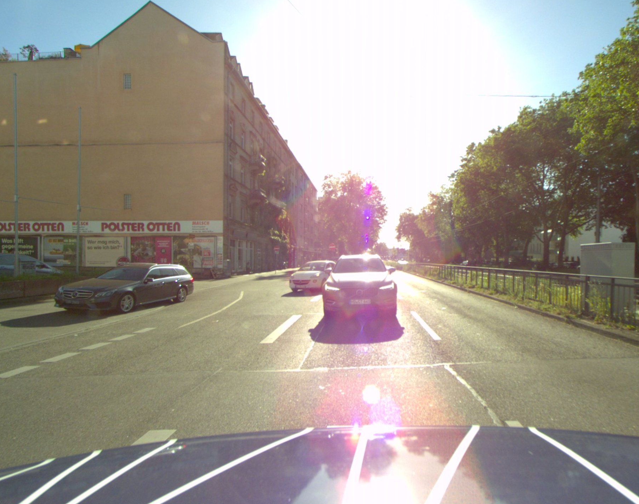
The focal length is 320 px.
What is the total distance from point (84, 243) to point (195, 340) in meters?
28.8

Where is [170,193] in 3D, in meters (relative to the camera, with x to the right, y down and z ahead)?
(-11.93, -4.74, 29.01)

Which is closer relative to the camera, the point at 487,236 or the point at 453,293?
the point at 453,293

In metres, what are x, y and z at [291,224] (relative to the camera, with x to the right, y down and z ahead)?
(-3.89, -4.18, 50.64)

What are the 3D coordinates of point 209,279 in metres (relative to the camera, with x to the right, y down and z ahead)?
(-7.90, 2.03, 25.34)

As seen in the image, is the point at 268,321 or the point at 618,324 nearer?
the point at 618,324

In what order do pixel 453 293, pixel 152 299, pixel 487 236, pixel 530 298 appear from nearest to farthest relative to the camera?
pixel 530 298 → pixel 152 299 → pixel 453 293 → pixel 487 236

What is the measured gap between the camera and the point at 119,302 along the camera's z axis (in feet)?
35.2

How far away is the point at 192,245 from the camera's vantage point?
25.3 meters

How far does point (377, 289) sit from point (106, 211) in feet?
97.5

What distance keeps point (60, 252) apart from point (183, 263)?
10.9 metres

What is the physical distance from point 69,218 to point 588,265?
36.8 metres

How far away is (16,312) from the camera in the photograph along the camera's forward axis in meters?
11.3

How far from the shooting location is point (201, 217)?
28.3 meters

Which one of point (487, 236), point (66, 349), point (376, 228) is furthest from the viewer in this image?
point (376, 228)

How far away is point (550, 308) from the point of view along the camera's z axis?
755cm

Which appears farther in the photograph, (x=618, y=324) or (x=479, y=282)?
(x=479, y=282)

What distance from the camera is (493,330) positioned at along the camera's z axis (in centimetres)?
655

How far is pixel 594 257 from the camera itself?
6450 millimetres

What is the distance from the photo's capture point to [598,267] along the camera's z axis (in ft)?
20.8

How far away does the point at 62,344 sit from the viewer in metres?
7.82

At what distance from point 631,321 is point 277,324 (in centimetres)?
781

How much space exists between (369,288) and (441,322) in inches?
78.2
